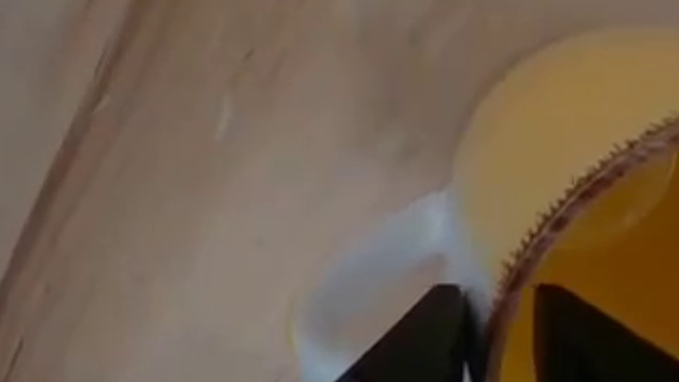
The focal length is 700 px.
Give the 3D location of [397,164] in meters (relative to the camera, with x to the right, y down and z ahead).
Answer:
(0.017, -0.007, 0.195)

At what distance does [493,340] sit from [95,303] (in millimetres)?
162

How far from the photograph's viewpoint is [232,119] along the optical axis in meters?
0.195

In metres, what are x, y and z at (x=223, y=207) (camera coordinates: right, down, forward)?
(-0.032, 0.005, 0.205)

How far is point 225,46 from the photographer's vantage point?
18.7 cm

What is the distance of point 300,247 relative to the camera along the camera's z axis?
0.207 metres

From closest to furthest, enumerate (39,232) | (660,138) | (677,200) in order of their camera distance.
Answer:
(660,138) < (677,200) < (39,232)

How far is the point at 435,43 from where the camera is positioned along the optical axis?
0.597ft

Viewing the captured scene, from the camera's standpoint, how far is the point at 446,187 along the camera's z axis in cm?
19.5

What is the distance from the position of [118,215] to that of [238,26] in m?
0.065

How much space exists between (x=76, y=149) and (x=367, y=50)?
8.5 centimetres

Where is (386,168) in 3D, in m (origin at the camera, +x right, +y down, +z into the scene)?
(0.014, -0.006, 0.196)

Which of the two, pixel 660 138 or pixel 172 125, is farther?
pixel 172 125

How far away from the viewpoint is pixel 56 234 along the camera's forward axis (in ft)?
0.696

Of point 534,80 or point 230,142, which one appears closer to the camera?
point 534,80

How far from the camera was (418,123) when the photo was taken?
190 millimetres

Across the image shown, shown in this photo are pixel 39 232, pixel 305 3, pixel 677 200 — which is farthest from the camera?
pixel 39 232

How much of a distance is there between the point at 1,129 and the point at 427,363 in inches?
6.50

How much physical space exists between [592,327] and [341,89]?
11.9 cm

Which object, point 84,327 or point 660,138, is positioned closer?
point 660,138

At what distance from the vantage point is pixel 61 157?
0.203 meters

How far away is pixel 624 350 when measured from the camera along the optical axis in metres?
0.075

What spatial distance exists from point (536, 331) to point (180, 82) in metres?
0.129
